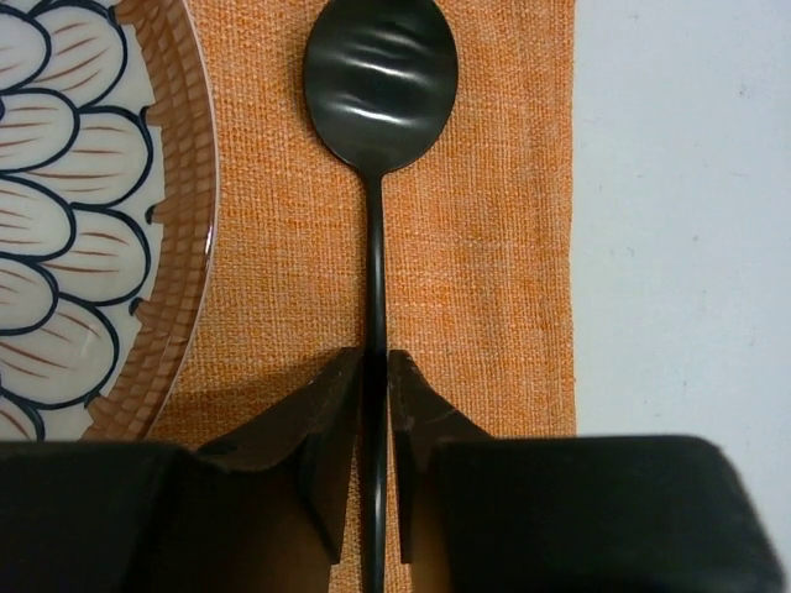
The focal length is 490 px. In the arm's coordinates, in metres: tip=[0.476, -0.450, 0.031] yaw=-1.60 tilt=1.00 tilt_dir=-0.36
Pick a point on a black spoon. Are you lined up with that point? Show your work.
Black spoon: pixel (375, 247)
Spot straight below the gripper: (379, 356)
Error right in the picture ≈ -0.003 m
Error up in the picture ≈ 0.033 m
Picture right, in the arm's axes = (cos(yaw), sin(yaw)) = (cos(-1.60), sin(-1.60)) = (-0.029, -1.000)
Picture up, in the arm's axes = (-sin(yaw), cos(yaw)) = (1.000, -0.029)
Move = error right · picture right + error up · picture up = -0.003 · (-0.029, -1.000) + 0.033 · (1.000, -0.029) = (0.033, 0.002) m
Target = tip + move = (0.476, -0.450) + (0.033, 0.002) = (0.509, -0.448) m
Distance to move = √(0.033² + 0.002²) = 0.033 m
Lined up (within 0.02 m)? 0.033 ≥ 0.02, so no
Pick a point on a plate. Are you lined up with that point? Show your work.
Plate: pixel (74, 210)
Spot straight below the gripper: (379, 356)
Error right in the picture ≈ -0.079 m
Error up in the picture ≈ 0.037 m
Picture right, in the arm's axes = (cos(yaw), sin(yaw)) = (cos(-1.60), sin(-1.60)) = (-0.029, -1.000)
Picture up, in the arm's axes = (-sin(yaw), cos(yaw)) = (1.000, -0.029)
Move = error right · picture right + error up · picture up = -0.079 · (-0.029, -1.000) + 0.037 · (1.000, -0.029) = (0.039, 0.078) m
Target = tip + move = (0.476, -0.450) + (0.039, 0.078) = (0.515, -0.372) m
Distance to move = √(0.039² + 0.078²) = 0.087 m
Lined up (within 0.02 m)? 0.087 ≥ 0.02, so no
